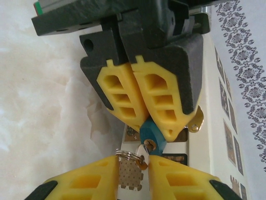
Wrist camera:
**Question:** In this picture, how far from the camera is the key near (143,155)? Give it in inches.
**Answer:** I'd say 3.9 in.

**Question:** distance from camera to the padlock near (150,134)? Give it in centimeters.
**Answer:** 9.8 cm or so.

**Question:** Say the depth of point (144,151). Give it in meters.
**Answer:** It's roughly 0.100 m from the lens.

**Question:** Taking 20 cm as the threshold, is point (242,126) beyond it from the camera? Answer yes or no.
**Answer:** yes

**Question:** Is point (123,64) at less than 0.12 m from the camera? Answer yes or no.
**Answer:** yes

